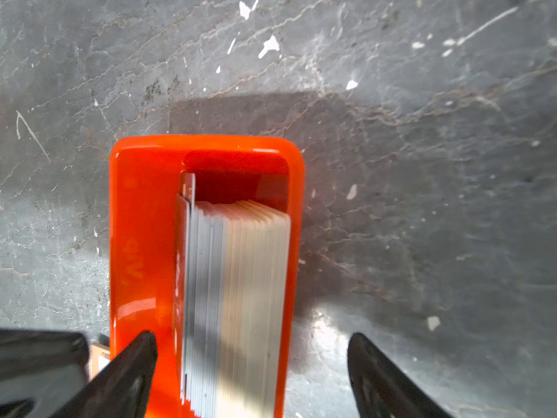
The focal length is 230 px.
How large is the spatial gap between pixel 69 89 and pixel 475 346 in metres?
0.293

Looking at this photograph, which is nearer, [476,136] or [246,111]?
[476,136]

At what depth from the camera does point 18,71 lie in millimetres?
191

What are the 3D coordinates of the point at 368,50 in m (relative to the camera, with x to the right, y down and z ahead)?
(0.038, -0.065, 0.108)

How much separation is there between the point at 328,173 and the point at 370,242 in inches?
1.41

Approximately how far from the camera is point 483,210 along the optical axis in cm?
10.0

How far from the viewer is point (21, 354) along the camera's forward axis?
0.075 metres

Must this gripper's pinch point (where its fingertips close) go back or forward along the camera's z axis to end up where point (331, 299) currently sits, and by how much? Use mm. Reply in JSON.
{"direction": "forward", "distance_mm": 27}

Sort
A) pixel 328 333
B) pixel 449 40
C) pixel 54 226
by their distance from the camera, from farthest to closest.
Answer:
pixel 54 226 > pixel 328 333 > pixel 449 40

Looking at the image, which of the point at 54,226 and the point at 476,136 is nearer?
the point at 476,136

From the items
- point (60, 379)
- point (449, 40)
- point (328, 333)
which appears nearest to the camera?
point (60, 379)

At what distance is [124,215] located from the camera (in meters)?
0.111

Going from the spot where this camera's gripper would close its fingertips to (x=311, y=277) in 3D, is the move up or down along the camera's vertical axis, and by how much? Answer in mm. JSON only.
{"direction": "up", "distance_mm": 18}

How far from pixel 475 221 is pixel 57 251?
0.961 feet

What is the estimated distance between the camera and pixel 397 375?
0.239 ft

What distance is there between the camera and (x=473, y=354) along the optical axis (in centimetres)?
10.5

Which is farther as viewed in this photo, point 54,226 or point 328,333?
point 54,226

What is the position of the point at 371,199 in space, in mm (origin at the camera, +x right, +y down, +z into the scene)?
(41, -4, 112)

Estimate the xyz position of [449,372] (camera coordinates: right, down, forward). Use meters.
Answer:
(0.071, 0.065, 0.108)

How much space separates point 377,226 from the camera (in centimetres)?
11.2

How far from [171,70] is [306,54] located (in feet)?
0.277

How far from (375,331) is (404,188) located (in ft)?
0.206

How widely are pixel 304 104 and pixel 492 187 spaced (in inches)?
3.21

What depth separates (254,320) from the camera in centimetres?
8.7

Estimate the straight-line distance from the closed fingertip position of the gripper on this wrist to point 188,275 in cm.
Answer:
3.6

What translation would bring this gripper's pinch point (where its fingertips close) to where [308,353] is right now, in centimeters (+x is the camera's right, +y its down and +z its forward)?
(2.7, 2.1, 3.2)

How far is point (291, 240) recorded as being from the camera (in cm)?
8.1
